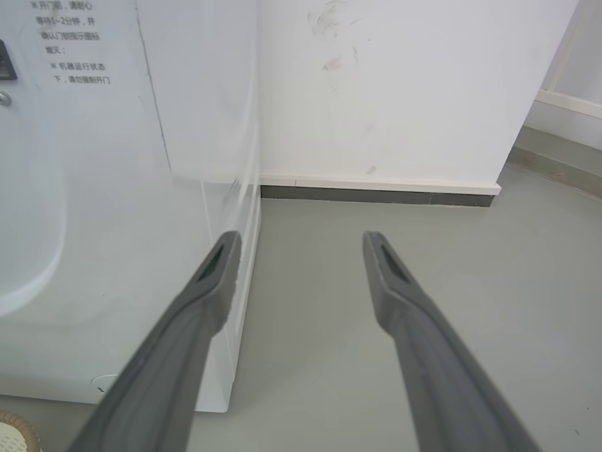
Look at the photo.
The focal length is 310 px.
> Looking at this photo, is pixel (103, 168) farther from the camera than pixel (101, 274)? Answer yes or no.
no
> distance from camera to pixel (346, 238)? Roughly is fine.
about 80 cm
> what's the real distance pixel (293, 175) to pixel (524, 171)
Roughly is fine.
about 90 cm
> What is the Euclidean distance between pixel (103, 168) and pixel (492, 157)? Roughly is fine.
about 93 cm
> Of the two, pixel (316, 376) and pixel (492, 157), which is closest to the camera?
pixel (316, 376)
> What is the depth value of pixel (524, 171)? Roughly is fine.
about 114 cm
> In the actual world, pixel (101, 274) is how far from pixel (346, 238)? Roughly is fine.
about 62 cm
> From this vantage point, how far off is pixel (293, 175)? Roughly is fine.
about 88 cm
